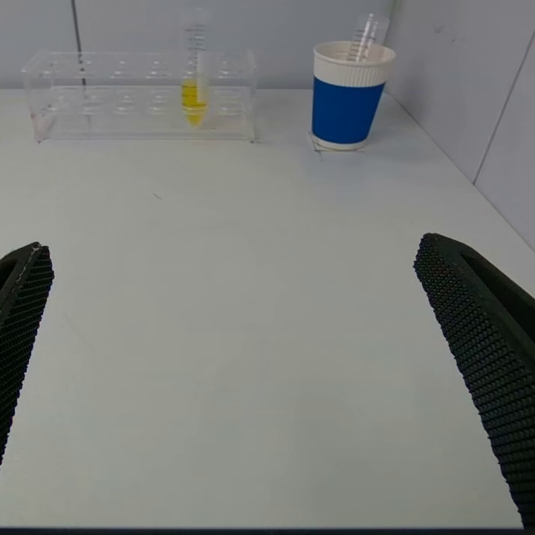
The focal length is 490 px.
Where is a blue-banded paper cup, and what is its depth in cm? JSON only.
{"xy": [350, 80], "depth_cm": 45.0}
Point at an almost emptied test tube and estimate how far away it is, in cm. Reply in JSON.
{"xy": [191, 27], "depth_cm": 62.3}
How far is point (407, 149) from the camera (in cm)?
50.6
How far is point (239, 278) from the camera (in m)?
0.341
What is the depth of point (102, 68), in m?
0.655
